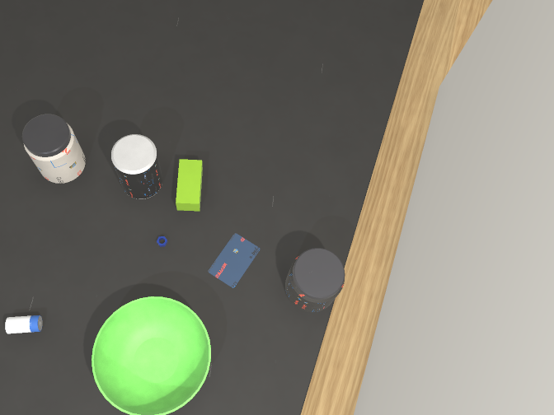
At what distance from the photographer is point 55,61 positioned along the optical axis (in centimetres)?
109.0

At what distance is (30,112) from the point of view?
1041 millimetres

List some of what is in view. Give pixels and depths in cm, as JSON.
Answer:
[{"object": "battery", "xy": [23, 324], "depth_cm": 86.7}, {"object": "card", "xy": [234, 260], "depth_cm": 96.6}, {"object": "can", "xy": [137, 165], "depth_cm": 89.8}, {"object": "bowl", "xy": [151, 356], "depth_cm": 88.8}]

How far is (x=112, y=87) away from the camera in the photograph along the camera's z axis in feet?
3.537

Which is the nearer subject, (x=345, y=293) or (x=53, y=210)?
(x=53, y=210)

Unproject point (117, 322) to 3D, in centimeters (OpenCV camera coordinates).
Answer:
(-25.0, 18.0, 86.7)

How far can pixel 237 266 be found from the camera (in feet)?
3.156

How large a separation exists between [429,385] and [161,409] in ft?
1.519

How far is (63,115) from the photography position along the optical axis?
1045 mm

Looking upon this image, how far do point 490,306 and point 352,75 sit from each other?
0.538 metres

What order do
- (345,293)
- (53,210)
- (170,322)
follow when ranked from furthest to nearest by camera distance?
(345,293)
(53,210)
(170,322)

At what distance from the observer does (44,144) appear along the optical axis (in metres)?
0.895

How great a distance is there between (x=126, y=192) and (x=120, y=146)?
104 millimetres

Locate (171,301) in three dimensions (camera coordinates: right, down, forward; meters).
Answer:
(-0.166, 0.148, 0.869)

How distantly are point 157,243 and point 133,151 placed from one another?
0.164 m

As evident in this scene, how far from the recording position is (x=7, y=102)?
104.5 centimetres

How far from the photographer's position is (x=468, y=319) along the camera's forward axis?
0.909 m

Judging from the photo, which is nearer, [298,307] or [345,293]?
[298,307]
